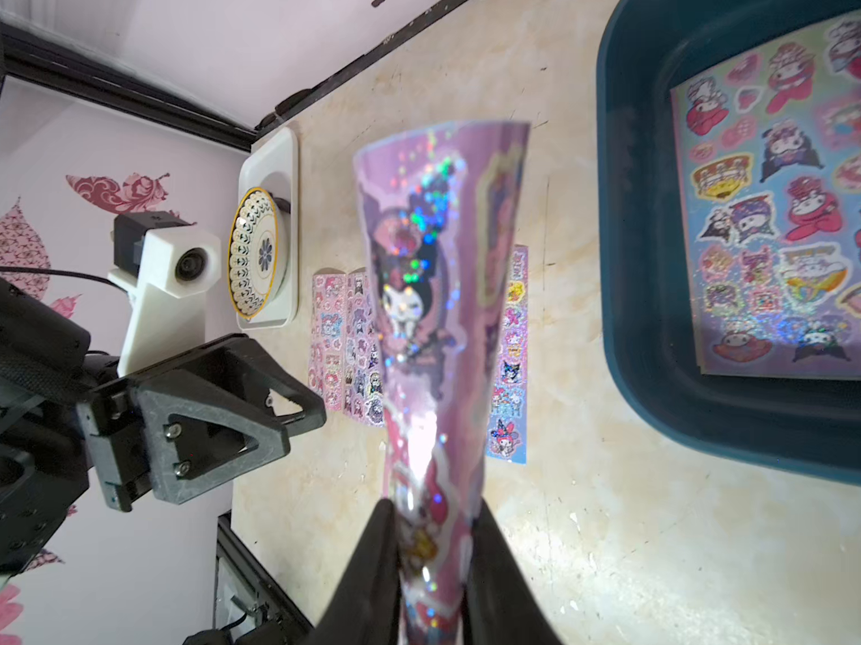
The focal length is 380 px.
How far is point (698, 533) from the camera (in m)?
0.230
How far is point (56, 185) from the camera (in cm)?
59.8
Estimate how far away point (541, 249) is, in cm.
31.1
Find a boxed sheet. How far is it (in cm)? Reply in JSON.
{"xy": [797, 211], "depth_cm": 20.1}
